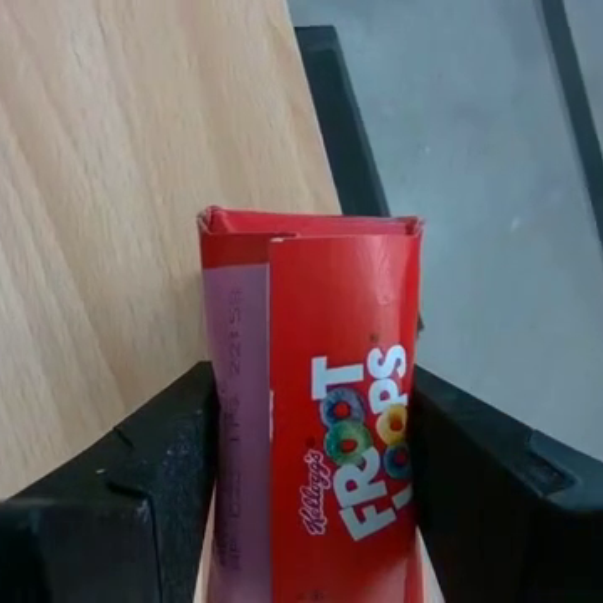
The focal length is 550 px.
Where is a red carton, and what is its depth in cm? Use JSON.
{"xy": [309, 275], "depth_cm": 8.6}
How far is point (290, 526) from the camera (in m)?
0.086
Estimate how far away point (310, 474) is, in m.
0.086
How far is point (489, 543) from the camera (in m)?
0.069
